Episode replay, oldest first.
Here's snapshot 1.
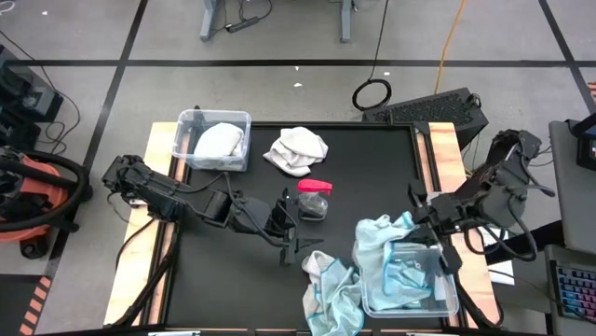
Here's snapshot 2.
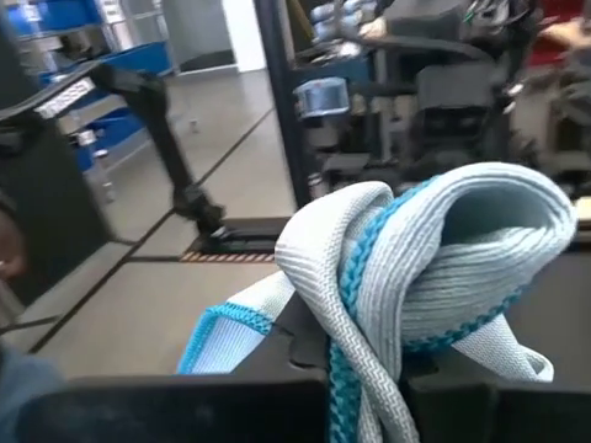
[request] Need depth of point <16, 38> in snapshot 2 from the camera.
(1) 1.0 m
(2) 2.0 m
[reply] 2
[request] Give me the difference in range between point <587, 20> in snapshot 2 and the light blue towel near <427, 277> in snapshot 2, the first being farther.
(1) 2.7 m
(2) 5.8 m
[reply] 1
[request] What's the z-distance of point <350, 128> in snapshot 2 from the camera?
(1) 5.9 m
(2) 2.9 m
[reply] 2
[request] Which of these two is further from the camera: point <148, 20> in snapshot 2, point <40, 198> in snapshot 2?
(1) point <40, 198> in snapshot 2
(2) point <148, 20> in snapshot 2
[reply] 2
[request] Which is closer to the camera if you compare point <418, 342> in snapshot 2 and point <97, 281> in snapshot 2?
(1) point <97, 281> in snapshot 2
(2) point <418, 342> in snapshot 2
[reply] 2
